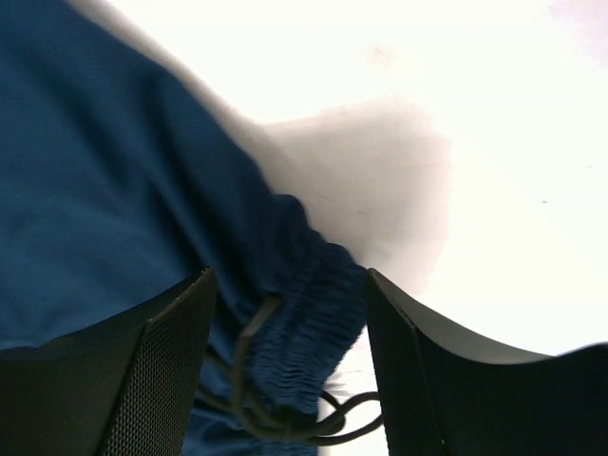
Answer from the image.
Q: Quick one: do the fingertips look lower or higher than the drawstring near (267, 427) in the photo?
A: Higher.
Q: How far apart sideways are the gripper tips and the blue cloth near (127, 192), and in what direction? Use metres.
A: Left 0.074m.
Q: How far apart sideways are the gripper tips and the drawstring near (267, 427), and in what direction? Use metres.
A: Left 0.017m.
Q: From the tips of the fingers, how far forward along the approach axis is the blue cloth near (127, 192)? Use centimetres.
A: 3.8cm.
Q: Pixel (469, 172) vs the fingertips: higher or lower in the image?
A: Higher.
